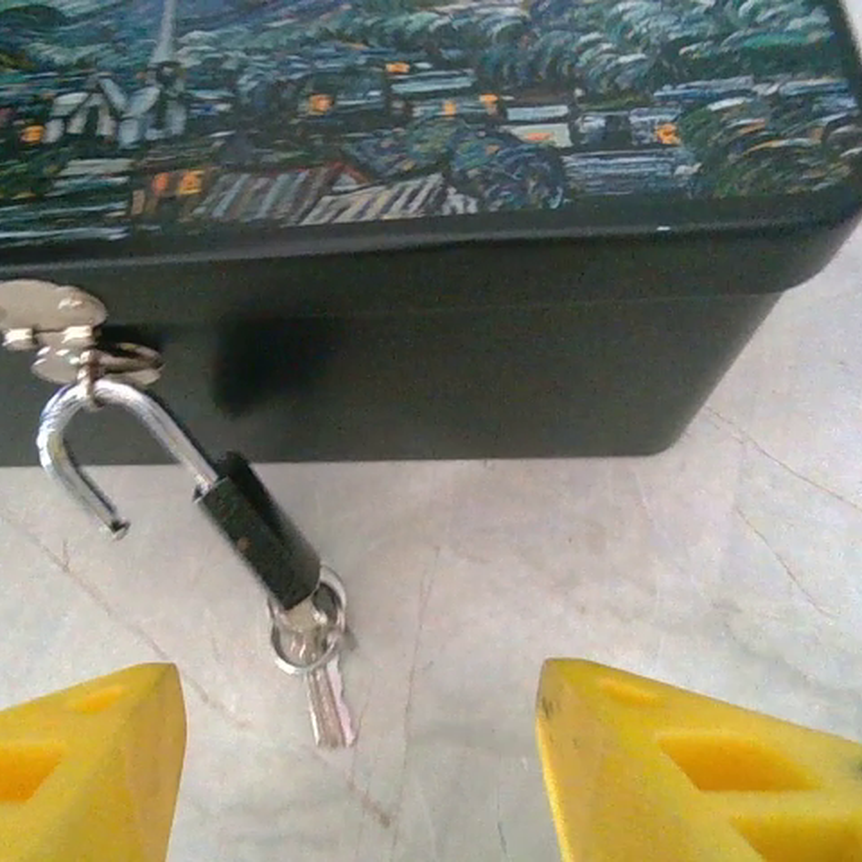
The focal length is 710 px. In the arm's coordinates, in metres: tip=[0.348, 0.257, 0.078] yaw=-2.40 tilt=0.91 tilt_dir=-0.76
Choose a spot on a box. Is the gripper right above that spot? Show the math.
Box: at (498, 378)
Spot straight below the gripper: (387, 725)
Error right in the picture ≈ 0.026 m
Error up in the picture ≈ 0.058 m
Picture right, in the arm's axes = (cos(yaw), sin(yaw)) = (cos(-2.40), sin(-2.40)) = (-0.737, -0.675)
Picture up, in the arm's axes = (-sin(yaw), cos(yaw)) = (0.675, -0.737)
Move = error right × picture right + error up × picture up = 0.026 × (-0.737, -0.675) + 0.058 × (0.675, -0.737) = (0.020, -0.060) m
New position = tip + move = (0.348, 0.257) + (0.020, -0.060) = (0.368, 0.197) m
Distance to move = √(0.020² + (-0.060)²) = 0.063 m
Lined up (within 0.02 m)? 0.063 ≥ 0.02, so no
